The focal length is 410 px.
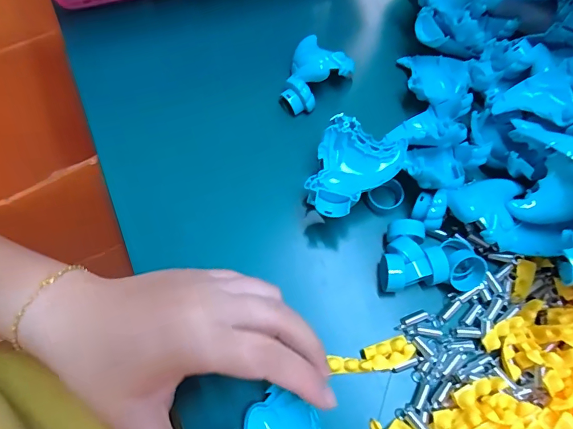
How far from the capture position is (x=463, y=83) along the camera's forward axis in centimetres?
33.1

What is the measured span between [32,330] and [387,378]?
0.209 metres

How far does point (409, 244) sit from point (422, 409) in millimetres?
102

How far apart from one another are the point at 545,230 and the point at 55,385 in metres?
0.335

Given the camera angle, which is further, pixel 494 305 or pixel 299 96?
pixel 299 96

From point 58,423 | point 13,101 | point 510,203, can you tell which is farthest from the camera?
point 13,101

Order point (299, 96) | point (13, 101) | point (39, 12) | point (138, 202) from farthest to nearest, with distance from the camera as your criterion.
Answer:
point (13, 101)
point (39, 12)
point (138, 202)
point (299, 96)

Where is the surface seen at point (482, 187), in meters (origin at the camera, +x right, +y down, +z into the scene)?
(0.138, -0.019, 0.286)

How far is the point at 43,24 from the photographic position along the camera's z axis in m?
0.655

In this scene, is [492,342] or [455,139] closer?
[492,342]

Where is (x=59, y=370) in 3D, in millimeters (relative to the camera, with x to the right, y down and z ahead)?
(-116, 79, 208)

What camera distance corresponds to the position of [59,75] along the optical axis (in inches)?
29.49

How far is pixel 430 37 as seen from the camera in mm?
329

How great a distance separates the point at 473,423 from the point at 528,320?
0.077 m

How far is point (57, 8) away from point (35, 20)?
358mm

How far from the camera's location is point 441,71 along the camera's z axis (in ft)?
1.115

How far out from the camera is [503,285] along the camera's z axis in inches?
10.87

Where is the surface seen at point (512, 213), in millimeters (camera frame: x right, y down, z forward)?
(152, -1, 274)

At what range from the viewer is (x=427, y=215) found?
279mm

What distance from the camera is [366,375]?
26.4 cm

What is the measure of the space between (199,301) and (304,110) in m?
0.186

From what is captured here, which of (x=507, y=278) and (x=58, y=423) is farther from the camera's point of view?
(x=507, y=278)

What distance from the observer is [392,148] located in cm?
29.2
